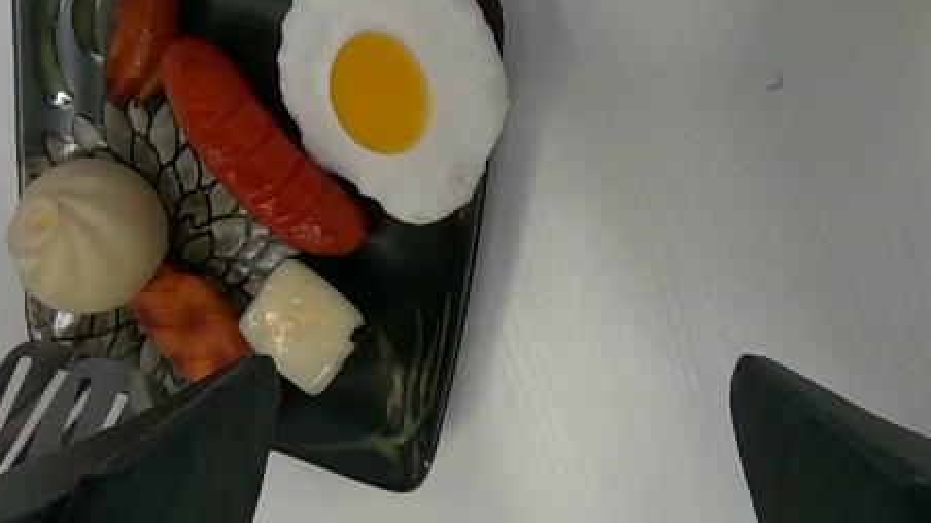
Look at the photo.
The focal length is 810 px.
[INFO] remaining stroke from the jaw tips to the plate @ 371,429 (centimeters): 7.0
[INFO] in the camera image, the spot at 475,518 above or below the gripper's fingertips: below
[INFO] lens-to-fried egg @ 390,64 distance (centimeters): 25.3
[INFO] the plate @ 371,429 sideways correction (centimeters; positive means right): -5.1
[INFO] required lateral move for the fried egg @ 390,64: left
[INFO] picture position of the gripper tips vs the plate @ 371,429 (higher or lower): higher
